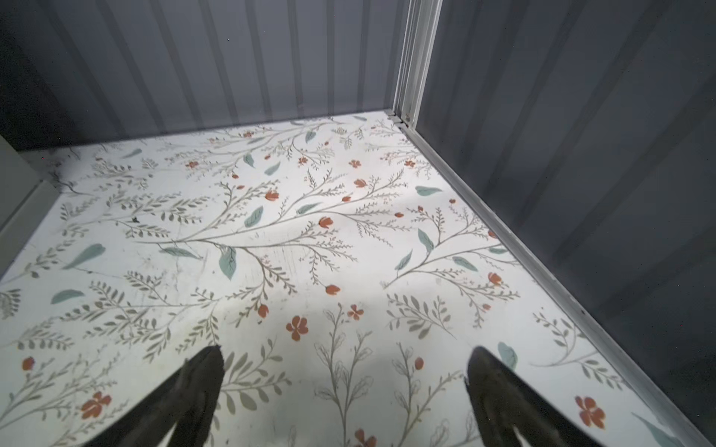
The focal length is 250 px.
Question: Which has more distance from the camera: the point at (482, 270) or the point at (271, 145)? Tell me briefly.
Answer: It would be the point at (271, 145).

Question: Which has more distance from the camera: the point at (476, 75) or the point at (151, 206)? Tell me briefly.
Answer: It would be the point at (476, 75).

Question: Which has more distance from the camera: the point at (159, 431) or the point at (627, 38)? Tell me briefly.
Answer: It would be the point at (627, 38).

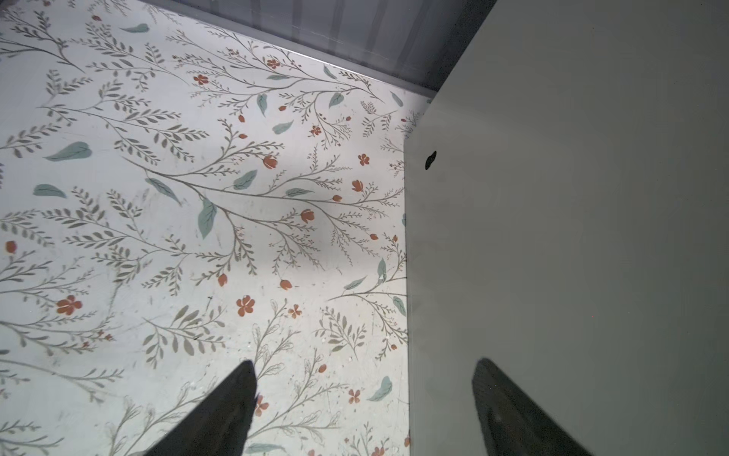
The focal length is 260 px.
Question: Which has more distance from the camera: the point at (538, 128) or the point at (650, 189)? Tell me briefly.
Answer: It would be the point at (538, 128).

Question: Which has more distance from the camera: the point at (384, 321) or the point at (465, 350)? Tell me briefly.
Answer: It would be the point at (384, 321).

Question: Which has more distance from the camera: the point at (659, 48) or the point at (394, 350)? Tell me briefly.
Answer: It would be the point at (394, 350).

